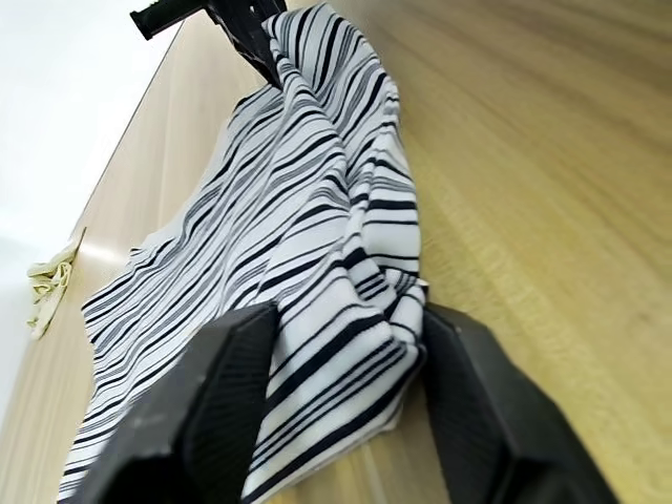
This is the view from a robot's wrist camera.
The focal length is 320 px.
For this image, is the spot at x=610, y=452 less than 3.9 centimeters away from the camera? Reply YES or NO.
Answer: NO.
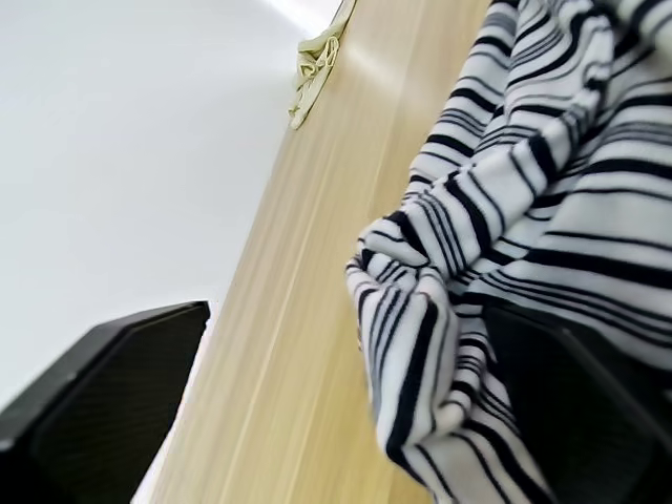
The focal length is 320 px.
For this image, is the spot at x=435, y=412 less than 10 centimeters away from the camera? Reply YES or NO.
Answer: YES.
